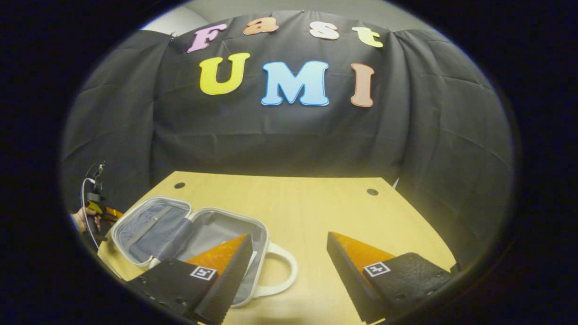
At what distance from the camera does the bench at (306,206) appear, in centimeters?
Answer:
49.5
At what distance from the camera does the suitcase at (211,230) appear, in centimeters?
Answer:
32.5
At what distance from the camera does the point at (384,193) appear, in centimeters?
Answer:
57.9
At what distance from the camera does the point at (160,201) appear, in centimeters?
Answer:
34.8
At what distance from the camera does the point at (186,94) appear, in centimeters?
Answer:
70.4
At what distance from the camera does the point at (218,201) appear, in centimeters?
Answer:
47.9
